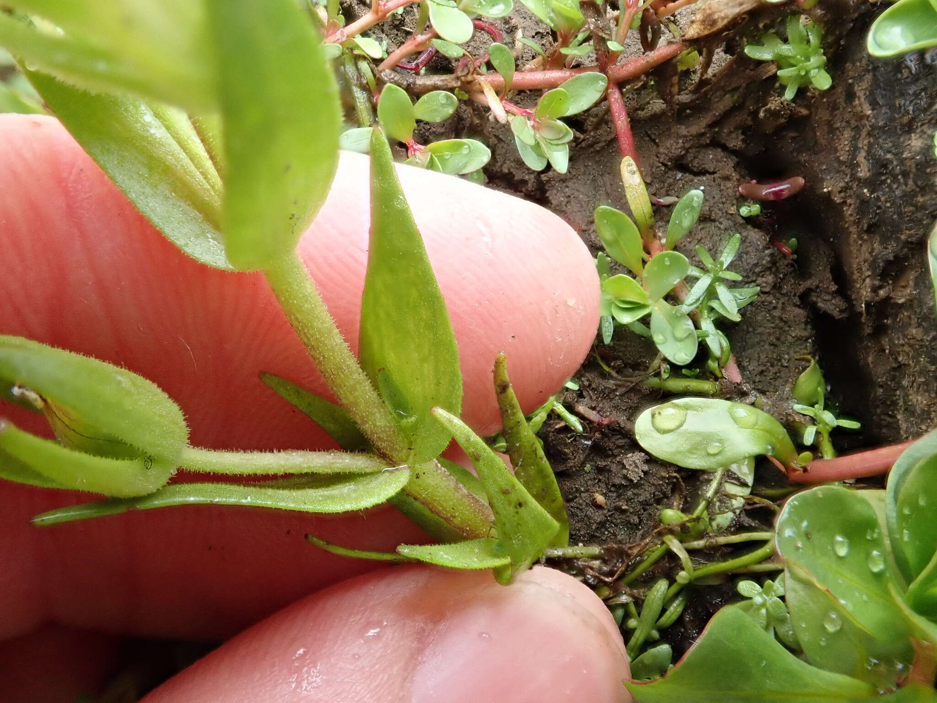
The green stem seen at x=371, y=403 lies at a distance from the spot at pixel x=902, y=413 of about 3.8 cm.
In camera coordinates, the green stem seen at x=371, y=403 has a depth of 4.3 cm.
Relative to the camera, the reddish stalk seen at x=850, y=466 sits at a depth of 5.7 cm.
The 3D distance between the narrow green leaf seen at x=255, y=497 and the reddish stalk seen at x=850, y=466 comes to 3.8 cm.
